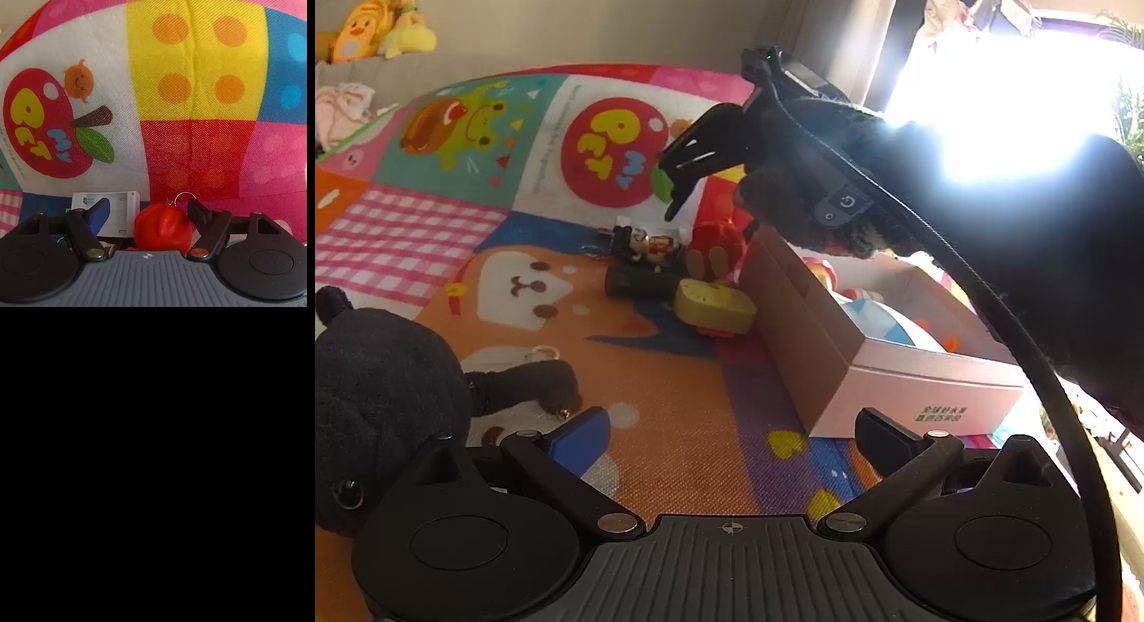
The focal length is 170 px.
Prompt: Along the viewing direction, how far away is the red toy at (x=162, y=228) (millimetres)?
Response: approx. 110 millimeters

Prompt: Along the viewing direction, how far away is the white battery holder at (x=119, y=212) (millimetres)?
Response: approx. 169 millimeters

Prompt: Along the viewing direction, how far away is pixel (x=76, y=28) (millimetres)?
Response: approx. 97 millimeters

